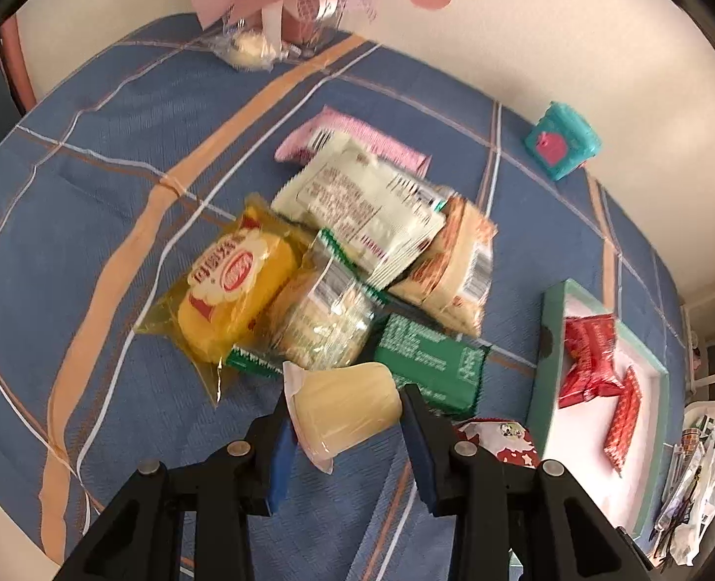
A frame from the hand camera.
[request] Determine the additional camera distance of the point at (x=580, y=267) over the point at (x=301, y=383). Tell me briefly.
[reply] Something like 16.6 cm.
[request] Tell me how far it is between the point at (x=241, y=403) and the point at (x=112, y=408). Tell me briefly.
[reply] approx 8.5 cm
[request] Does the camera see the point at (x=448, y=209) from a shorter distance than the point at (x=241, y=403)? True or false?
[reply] false
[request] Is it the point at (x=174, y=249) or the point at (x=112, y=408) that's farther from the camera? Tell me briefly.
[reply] The point at (x=174, y=249), I'd say.
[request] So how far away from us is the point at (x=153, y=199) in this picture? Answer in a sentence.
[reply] It's 17.6 cm away.
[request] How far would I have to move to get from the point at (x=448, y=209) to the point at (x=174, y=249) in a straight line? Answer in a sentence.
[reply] That's roughly 17.9 cm.
